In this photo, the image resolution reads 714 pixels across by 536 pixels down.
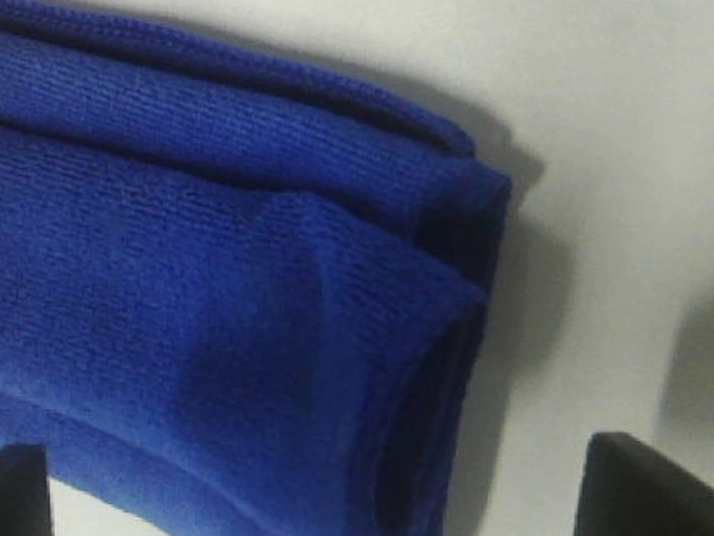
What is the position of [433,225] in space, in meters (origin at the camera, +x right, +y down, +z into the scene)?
(0.012, -0.007, 0.136)

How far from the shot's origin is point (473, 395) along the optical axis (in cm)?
16.2

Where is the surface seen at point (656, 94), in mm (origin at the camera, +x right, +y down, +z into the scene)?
(47, -28, 137)

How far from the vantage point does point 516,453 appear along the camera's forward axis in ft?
0.528

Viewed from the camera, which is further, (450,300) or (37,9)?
(37,9)

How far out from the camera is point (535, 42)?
5.59 inches

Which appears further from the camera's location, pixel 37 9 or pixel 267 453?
pixel 37 9

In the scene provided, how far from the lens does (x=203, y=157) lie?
14.8 centimetres

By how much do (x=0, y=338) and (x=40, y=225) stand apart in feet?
0.071

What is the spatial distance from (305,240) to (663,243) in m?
0.060

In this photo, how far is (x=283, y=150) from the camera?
0.464 ft

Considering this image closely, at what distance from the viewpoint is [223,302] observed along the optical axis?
0.135 m

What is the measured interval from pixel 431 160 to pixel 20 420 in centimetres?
10.1

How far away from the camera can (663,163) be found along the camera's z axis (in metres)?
0.139

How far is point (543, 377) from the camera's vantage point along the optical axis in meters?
0.155

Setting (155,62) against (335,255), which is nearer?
(335,255)

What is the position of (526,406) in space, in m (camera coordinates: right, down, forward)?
(0.032, 0.026, 0.158)

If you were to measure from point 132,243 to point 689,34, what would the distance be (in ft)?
0.314

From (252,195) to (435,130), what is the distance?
0.107ft

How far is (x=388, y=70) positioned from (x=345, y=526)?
0.262ft

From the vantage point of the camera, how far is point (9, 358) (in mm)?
147
